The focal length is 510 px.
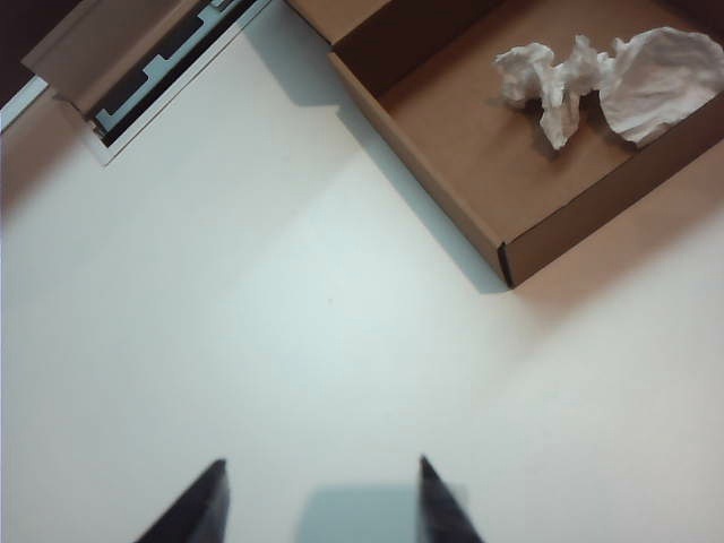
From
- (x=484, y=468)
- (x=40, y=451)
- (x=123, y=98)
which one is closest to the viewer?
(x=484, y=468)

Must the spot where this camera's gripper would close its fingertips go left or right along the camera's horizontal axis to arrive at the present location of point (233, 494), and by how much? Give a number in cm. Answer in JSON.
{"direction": "left", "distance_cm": 7.5}

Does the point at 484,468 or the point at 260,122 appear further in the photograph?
the point at 260,122

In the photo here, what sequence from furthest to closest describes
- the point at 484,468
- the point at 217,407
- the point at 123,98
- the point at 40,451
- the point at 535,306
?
the point at 123,98 → the point at 40,451 → the point at 217,407 → the point at 535,306 → the point at 484,468

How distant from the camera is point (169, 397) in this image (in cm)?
35.4

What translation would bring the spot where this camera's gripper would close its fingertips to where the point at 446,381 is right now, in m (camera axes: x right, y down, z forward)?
(0.053, 0.025, 0.203)

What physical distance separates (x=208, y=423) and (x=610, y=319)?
10.02 inches

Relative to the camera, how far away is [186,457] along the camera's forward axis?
334 mm

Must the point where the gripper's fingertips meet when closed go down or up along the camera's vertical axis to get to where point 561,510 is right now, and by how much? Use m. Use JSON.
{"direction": "down", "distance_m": 0.081}

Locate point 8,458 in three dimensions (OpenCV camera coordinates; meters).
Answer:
(-0.270, 0.138, 0.381)

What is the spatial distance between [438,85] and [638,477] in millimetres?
276

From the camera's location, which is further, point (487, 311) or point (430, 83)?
point (430, 83)

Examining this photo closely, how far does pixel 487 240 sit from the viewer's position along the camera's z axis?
26.2 centimetres

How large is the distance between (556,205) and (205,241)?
25.2cm

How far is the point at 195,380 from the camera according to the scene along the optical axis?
353 millimetres

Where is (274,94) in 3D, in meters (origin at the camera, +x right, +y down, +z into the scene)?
(-0.080, -0.147, 0.423)

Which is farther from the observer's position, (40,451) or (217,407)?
(40,451)

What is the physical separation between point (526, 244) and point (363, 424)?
140 mm

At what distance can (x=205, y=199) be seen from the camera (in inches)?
16.02

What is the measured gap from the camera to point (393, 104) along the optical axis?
378mm

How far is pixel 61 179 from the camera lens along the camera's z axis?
1.548ft

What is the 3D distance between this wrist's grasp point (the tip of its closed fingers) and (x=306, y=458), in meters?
0.228

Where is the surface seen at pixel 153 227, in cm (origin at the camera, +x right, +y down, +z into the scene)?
(-17.5, -3.6, 41.4)

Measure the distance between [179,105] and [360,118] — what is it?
178 mm

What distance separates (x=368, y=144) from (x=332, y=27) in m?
0.080

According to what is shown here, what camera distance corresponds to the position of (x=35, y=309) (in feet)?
1.392

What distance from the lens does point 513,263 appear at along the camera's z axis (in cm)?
27.2
